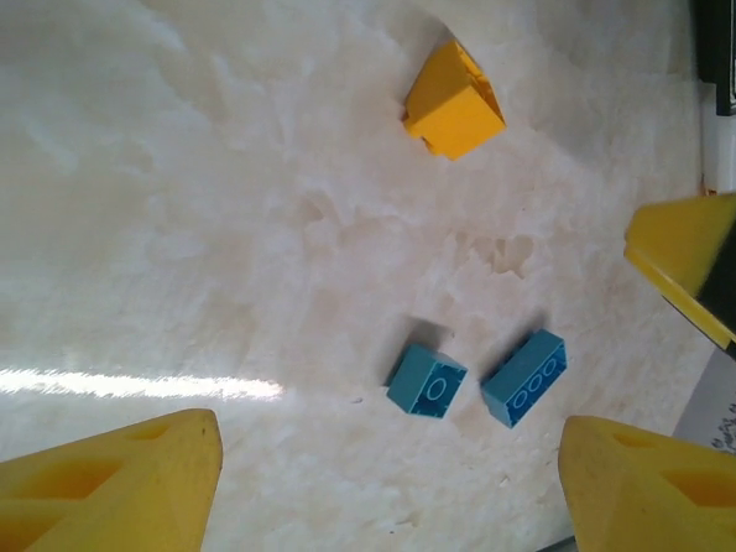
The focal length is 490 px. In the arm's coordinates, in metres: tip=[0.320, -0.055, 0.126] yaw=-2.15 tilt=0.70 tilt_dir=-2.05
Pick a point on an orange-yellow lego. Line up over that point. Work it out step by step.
Orange-yellow lego: pixel (452, 105)
Where the gripper would land: (188, 261)
Error right in the image ≈ 0.102 m
Error up in the image ≈ 0.050 m
Image right, in the arm's axes = (cos(yaw), sin(yaw)) = (cos(-2.15), sin(-2.15)) = (-0.547, -0.837)
Image up, in the arm's axes = (-sin(yaw), cos(yaw)) = (0.837, -0.547)
Move = error right × image right + error up × image up = 0.102 × (-0.547, -0.837) + 0.050 × (0.837, -0.547) = (-0.014, -0.113) m
Target = tip + move = (0.320, -0.055) + (-0.014, -0.113) = (0.306, -0.168) m
Distance to move = √((-0.014)² + (-0.113)²) = 0.114 m
Lined up before moving (within 0.02 m)? 0.114 ≥ 0.02, so no
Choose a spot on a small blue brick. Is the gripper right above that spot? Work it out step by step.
Small blue brick: pixel (537, 363)
Where the gripper would land: (188, 261)
Error right in the image ≈ 0.202 m
Error up in the image ≈ -0.117 m
Image right, in the arm's axes = (cos(yaw), sin(yaw)) = (cos(-2.15), sin(-2.15)) = (-0.547, -0.837)
Image up, in the arm's axes = (-sin(yaw), cos(yaw)) = (0.837, -0.547)
Move = error right × image right + error up × image up = 0.202 × (-0.547, -0.837) + (-0.117) × (0.837, -0.547) = (-0.208, -0.105) m
Target = tip + move = (0.320, -0.055) + (-0.208, -0.105) = (0.112, -0.160) m
Distance to move = √((-0.208)² + (-0.105)²) = 0.233 m
Lined up (within 0.02 m)? 0.233 ≥ 0.02, so no
